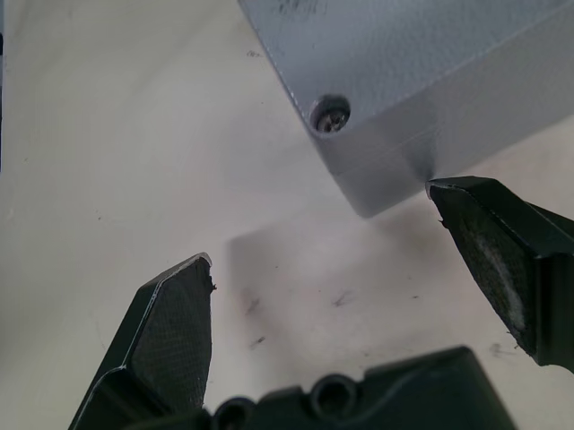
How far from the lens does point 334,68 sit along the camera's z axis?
68mm

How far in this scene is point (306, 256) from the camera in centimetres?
11.0

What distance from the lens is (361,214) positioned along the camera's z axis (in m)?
0.107

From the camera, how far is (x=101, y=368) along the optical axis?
0.208 ft

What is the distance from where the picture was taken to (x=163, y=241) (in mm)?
121

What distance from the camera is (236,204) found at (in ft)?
0.395

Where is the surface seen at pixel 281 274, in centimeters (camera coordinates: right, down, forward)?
(-0.2, 1.9, 11.0)

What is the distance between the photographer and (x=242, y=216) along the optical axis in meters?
0.119

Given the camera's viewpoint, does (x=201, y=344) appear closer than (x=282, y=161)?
Yes

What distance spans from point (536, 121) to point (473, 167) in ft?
0.063

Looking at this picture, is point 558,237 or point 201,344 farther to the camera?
point 201,344

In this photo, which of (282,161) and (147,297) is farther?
(282,161)

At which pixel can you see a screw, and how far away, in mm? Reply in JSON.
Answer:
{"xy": [331, 116], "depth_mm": 68}

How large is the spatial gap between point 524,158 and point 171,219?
11.4cm

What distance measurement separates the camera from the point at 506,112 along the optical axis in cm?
8.2

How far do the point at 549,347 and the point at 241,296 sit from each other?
0.078 m

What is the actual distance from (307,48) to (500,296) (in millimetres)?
67

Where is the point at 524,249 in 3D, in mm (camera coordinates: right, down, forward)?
(42, 6, 62)
